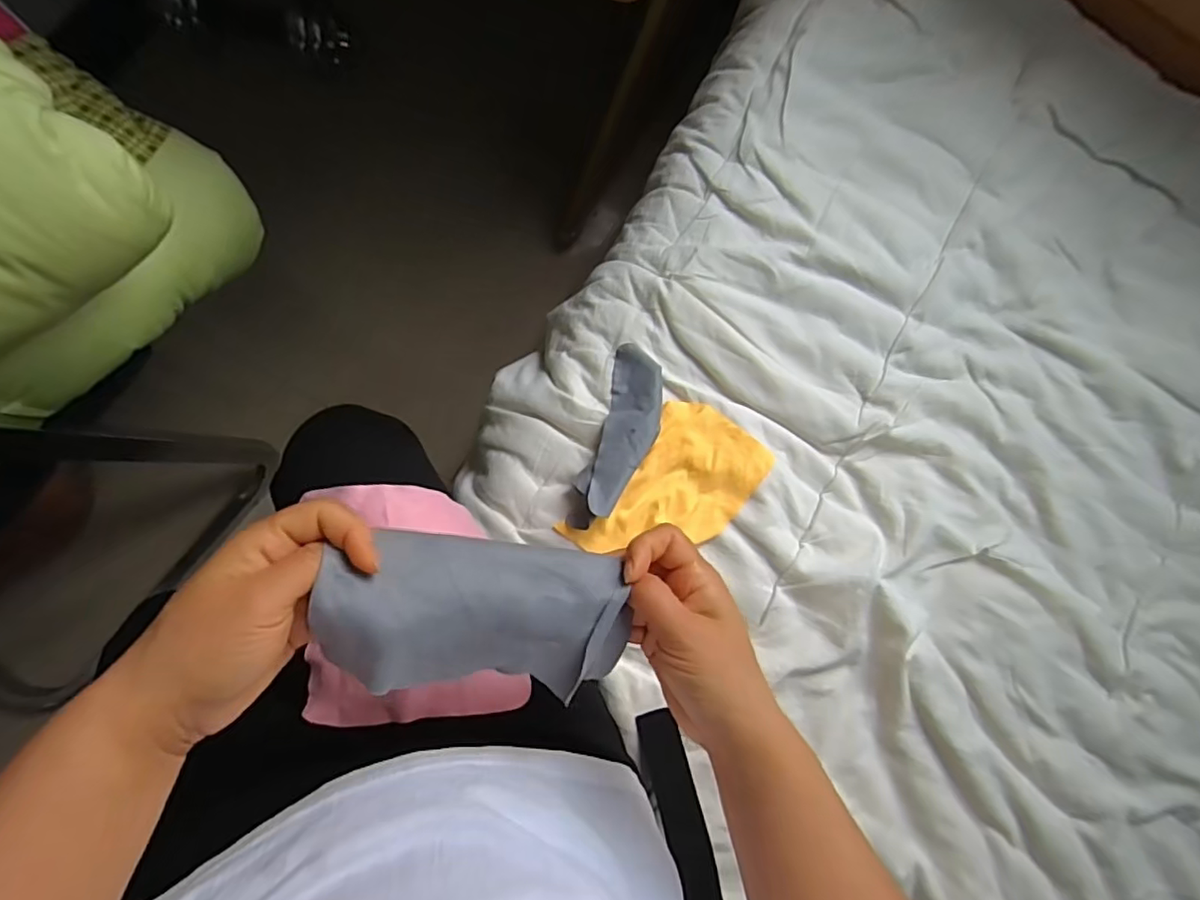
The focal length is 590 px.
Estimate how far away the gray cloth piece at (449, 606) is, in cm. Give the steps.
Edges: (308, 608), (630, 622)
Actual size ≈ 16.2 cm
Size in the image = √((630 − 308)² + (622 − 608)²) = 322 px
Depth = focal length × actual size / size in the image = 590 × 16.2 / 322 = 29.7 cm
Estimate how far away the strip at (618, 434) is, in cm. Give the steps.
Edges: (637, 346), (582, 527)
Actual size ≈ 15.8 cm
Size in the image = √((637 − 582)² + (527 − 346)²) = 189 px
Depth = focal length × actual size / size in the image = 590 × 15.8 / 189 = 49.3 cm
